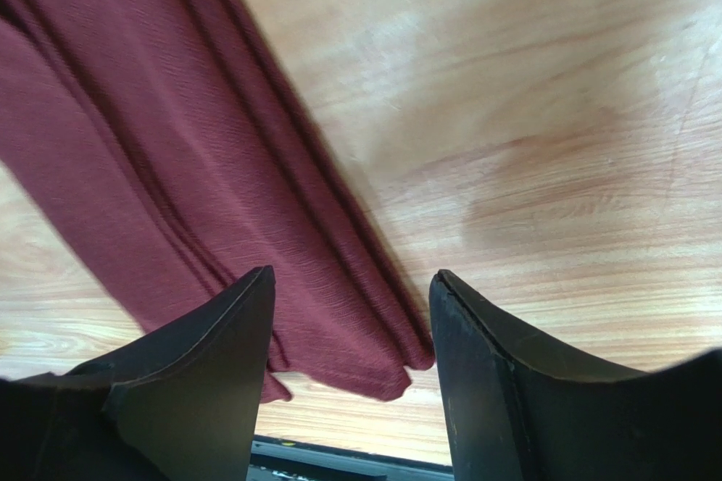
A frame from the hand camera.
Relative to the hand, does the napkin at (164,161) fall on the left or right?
Left
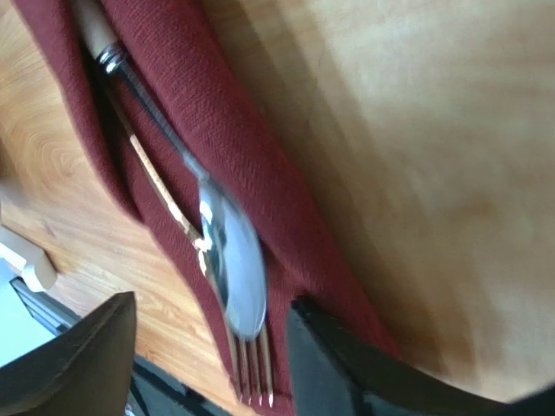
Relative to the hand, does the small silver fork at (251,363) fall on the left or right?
Right
